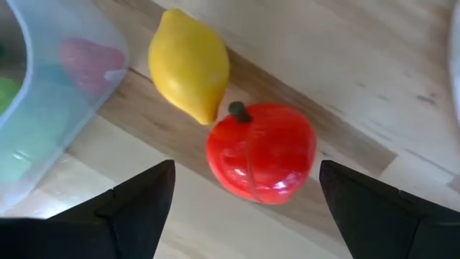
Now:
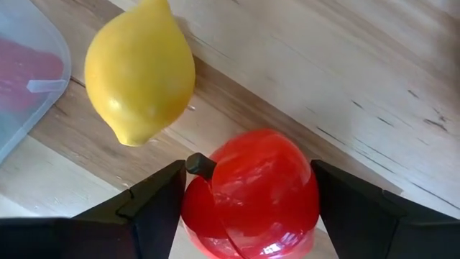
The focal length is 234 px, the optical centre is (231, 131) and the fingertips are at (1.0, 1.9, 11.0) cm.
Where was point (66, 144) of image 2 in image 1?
[125, 120]
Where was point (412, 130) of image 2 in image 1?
[406, 105]
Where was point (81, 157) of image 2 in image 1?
[137, 130]
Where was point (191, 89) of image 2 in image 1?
[227, 76]
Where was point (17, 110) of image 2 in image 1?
[90, 93]
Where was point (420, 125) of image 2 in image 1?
[413, 101]
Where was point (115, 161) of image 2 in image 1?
[164, 134]
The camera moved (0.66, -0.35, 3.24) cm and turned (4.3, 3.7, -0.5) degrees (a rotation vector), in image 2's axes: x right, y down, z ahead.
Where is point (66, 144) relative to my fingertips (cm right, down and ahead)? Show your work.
In image 1: (125, 120)
Lens distortion: small
With the camera's turn undone = (125, 120) rotated by (-4.3, -3.7, 0.5) degrees = (106, 136)
Parallax in x = 106 - 66 = 40 px
Pixels from centre = 106 - 231 = -125 px
Depth = (focal length * move right - pixels from centre * move ahead) / parallax = (234 * 0.66 - (-125) * 3.24) / 40 = (154.44 - (-405)) / 40 = 559.44 / 40 = 14.0 cm
Right of the camera = (x - centre x) * depth / focal length = (66 - 231) * 14.0 / 234 = -9.9 cm
Down from the camera = (y - centre y) * depth / focal length = (144 - 131) * 14.0 / 234 = 0.8 cm
From the fingertips = (right, down, depth) - fingertips = (-9.9, 0.8, 14.0) - (1.0, 1.9, 11.0) = (-10.9, -1.1, 3.0) cm
Between the fingers? no
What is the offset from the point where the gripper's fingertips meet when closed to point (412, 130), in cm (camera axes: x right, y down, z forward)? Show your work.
In image 1: (406, 105)
Lens distortion: small
With the camera's turn undone = (406, 105) rotated by (-4.3, -3.7, 0.5) degrees = (383, 125)
Parallax in x = 383 - 412 = -29 px
Pixels from centre = 383 - 231 = 152 px
Depth = (focal length * move right - pixels from centre * move ahead) / parallax = (234 * 0.66 - 152 * 3.24) / (-29) = (154.44 - 492.48) / (-29) = -338.04 / (-29) = 11.7 cm
Right of the camera ~ 9.2 cm
Down from the camera ~ -0.1 cm
From the fingertips = (right, down, depth) - fingertips = (9.2, -0.1, 11.7) - (1.0, 1.9, 11.0) = (8.2, -2.0, 0.7) cm
Between the fingers? no
